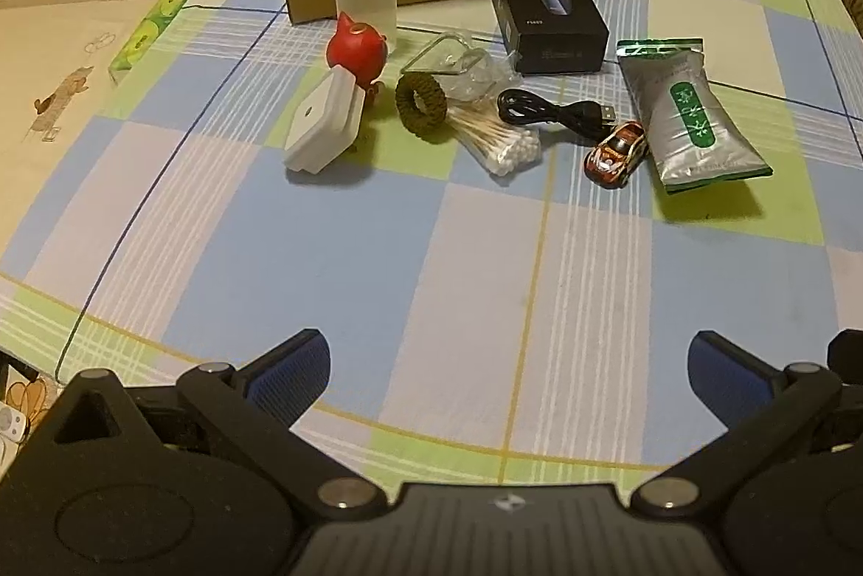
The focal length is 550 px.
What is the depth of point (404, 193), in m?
0.370
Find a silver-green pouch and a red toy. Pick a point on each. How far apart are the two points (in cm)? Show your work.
Silver-green pouch: pixel (695, 117), depth: about 38.4 cm
Red toy: pixel (357, 52), depth: about 36.1 cm
Difference in the image plane: about 24.3 cm
Depth difference = 38.4 - 36.1 = 2.3 cm
Distance = sqrt(difference in the image plane^2 + depth difference^2) = sqrt(24.3^2 + 2.3^2) = 24.4 cm
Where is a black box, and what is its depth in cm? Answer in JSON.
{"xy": [551, 17], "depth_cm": 45.0}
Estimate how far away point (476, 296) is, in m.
0.331
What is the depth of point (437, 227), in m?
0.356
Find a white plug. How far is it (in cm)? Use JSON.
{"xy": [322, 128], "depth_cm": 33.3}
